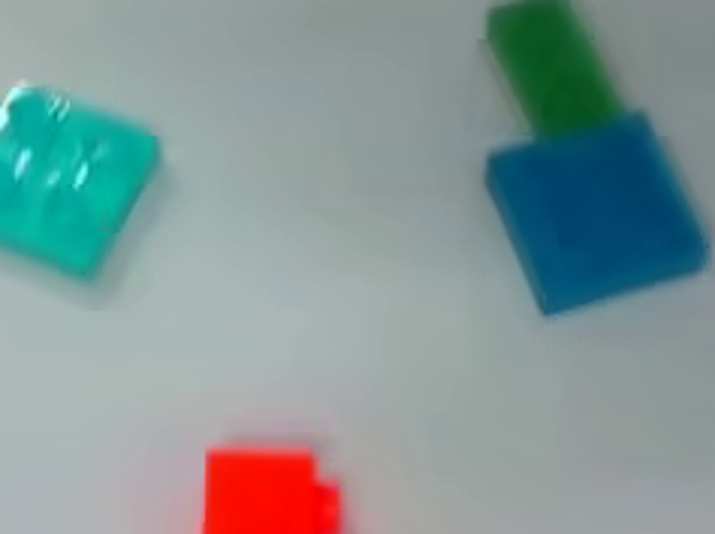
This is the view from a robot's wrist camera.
the green block at <541, 40>, width
Report lengths in cm.
Answer: 1.8 cm
the blue block at <601, 221>, width
[1] 1.5 cm [2] 3.3 cm
Answer: [2] 3.3 cm
From where this photo was taken, how far away is the blue block at <601, 221>?
[1] 12.5 cm [2] 33.4 cm [3] 54.7 cm [4] 20.4 cm
Answer: [2] 33.4 cm
